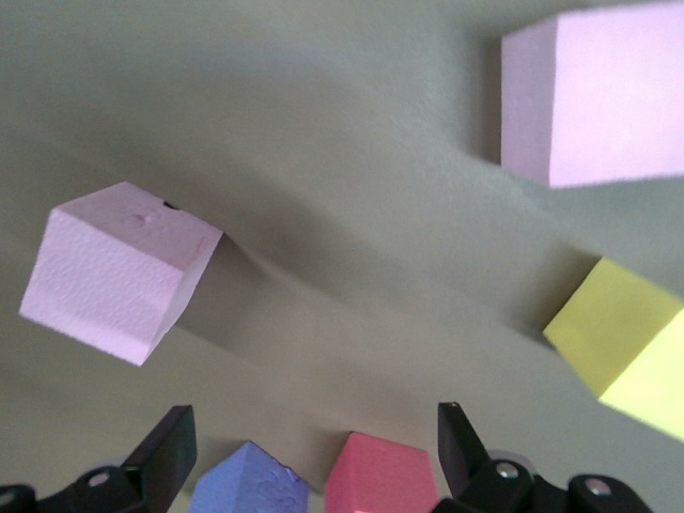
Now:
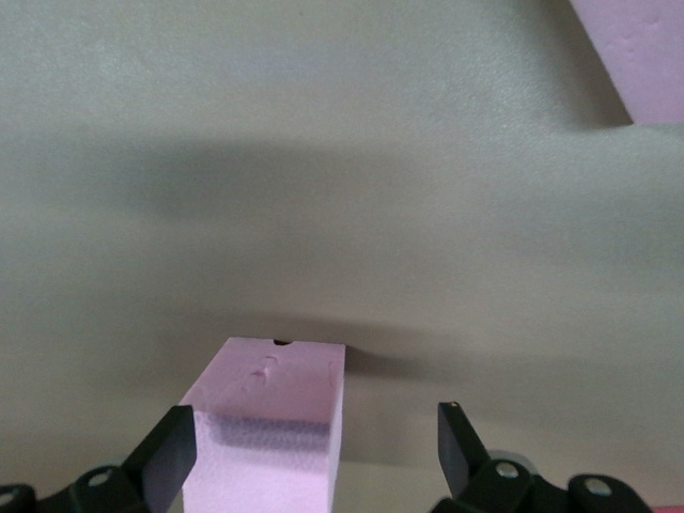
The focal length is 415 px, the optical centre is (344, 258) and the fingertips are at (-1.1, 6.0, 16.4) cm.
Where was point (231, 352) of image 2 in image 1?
[122, 192]
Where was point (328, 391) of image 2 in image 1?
[194, 253]
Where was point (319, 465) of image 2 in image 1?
[163, 296]
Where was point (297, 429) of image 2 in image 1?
[156, 265]
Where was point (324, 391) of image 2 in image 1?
[190, 251]
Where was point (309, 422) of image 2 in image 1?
[168, 265]
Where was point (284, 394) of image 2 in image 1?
[155, 239]
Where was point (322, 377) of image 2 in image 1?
[193, 243]
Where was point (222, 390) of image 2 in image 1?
[103, 214]
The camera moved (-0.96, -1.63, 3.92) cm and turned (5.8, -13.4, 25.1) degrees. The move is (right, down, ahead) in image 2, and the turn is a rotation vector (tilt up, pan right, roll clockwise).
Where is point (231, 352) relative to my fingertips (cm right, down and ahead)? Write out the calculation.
Match in image 1: (122, 192)
Lens distortion: small
With the camera's turn undone = (122, 192) rotated by (-5.8, 13.4, -25.1) degrees = (235, 309)
Disparity in y = 309 − 352 = -43 px
Pixels from centre = 309 − 258 = 51 px
Depth = (focal length × move down − pixels from centre × move ahead) ÷ disparity = (415 × (-1.63) − 51 × 3.92) ÷ (-43) = (-676.45 − 199.92) ÷ (-43) = -876.37 ÷ (-43) = 20.4 cm
Right of the camera = (x − centre x) × depth ÷ focal length = (231 − 344) × 20.4 ÷ 415 = -5.6 cm
Down from the camera = (y − centre y) × depth ÷ focal length = (352 − 258) × 20.4 ÷ 415 = 4.6 cm
From the fingertips = (right, down, depth) − fingertips = (-5.6, 4.6, 20.4) − (-1.1, 6.0, 16.4) = (-4.5, -1.4, 4.0) cm
If I closed now, would that point be between the fingertips? no
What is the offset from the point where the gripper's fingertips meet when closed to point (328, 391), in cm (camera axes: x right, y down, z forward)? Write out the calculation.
Match in image 1: (194, 253)
Lens distortion: small
With the camera's turn undone = (194, 253) rotated by (-5.8, 13.4, -25.1) degrees = (313, 334)
Disparity in y = 334 − 391 = -57 px
Pixels from centre = 334 − 258 = 76 px
Depth = (focal length × move down − pixels from centre × move ahead) ÷ disparity = (415 × (-1.63) − 76 × 3.92) ÷ (-57) = (-676.45 − 297.92) ÷ (-57) = -974.37 ÷ (-57) = 17.1 cm
Right of the camera = (x − centre x) × depth ÷ focal length = (328 − 344) × 17.1 ÷ 415 = -0.7 cm
Down from the camera = (y − centre y) × depth ÷ focal length = (391 − 258) × 17.1 ÷ 415 = 5.5 cm
From the fingertips = (right, down, depth) − fingertips = (-0.7, 5.5, 17.1) − (-1.1, 6.0, 16.4) = (0.4, -0.5, 0.7) cm
If I closed now, would that point be between the fingertips? maybe
